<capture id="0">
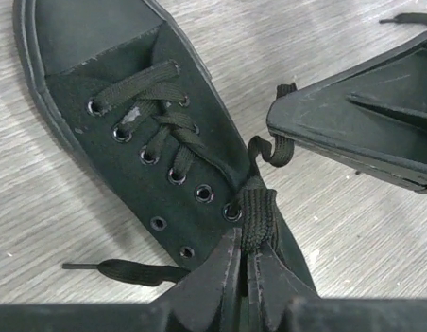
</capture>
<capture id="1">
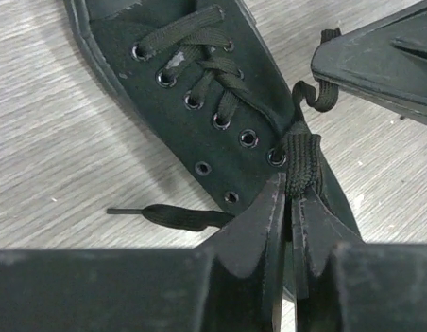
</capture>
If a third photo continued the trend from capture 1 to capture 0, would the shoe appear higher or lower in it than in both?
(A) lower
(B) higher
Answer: A
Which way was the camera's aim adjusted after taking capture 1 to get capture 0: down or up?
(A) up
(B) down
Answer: A
